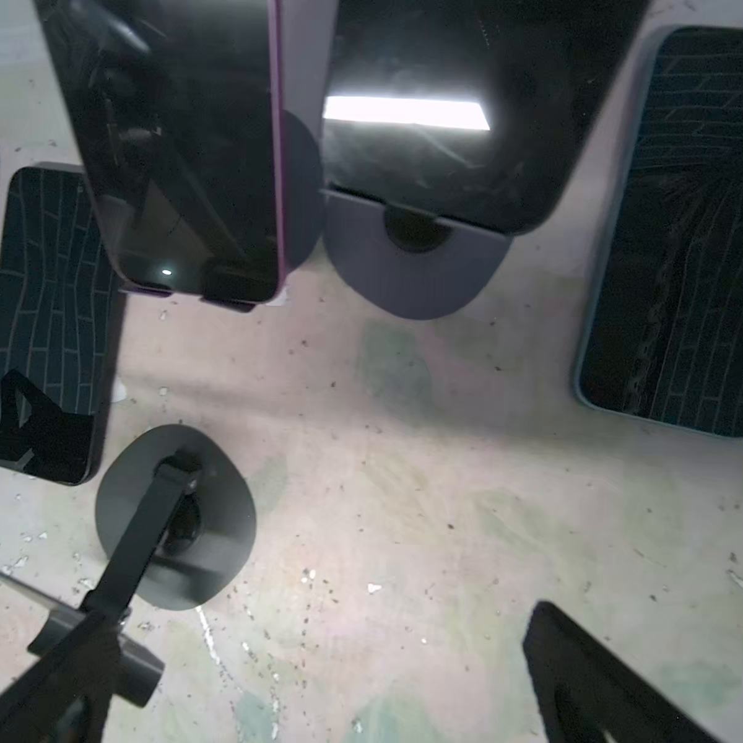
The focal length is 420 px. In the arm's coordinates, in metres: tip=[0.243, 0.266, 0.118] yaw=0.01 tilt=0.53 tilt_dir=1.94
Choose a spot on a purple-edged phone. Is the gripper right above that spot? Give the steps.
Purple-edged phone: at (167, 70)
Where the gripper would land: (357, 507)
Offset right in the image: about -0.047 m
Offset up in the image: about 0.139 m
Image right, in the arm's axes = (cos(yaw), sin(yaw)) = (cos(0.01), sin(0.01)) = (1.000, 0.010)
Image up, in the arm's axes = (-sin(yaw), cos(yaw)) = (-0.010, 1.000)
Move = offset right * image right + offset up * image up = -0.047 * (1.000, 0.010) + 0.139 * (-0.010, 1.000) = (-0.048, 0.139) m
Goal = tip + move = (0.243, 0.266) + (-0.048, 0.139) = (0.195, 0.405) m
Length of the move = sqrt((-0.048)^2 + 0.139^2) = 0.147 m
Lined up (within 0.02 m)? 0.147 >= 0.02, so no
